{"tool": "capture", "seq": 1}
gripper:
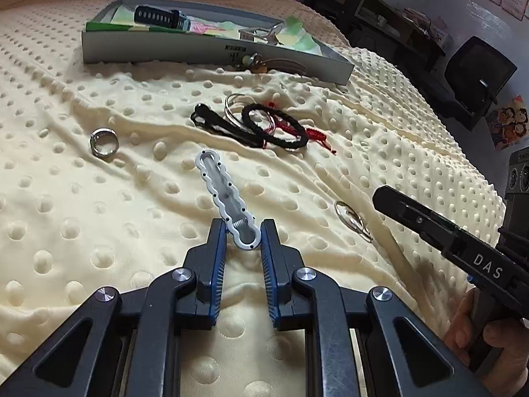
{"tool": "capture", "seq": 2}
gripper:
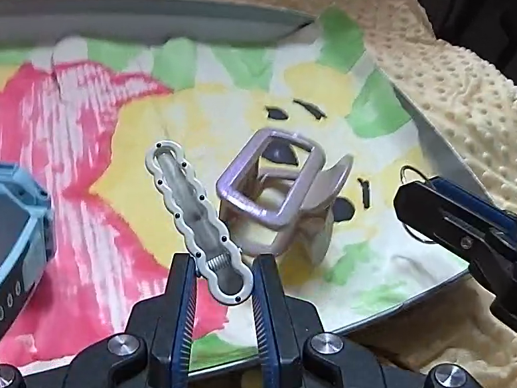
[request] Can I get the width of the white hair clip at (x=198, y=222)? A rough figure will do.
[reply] roughly 13 millimeters
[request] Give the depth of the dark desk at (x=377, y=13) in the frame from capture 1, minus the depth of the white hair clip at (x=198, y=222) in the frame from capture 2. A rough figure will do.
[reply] 885 millimeters
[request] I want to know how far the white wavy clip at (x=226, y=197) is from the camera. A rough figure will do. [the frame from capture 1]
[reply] roughly 126 millimeters
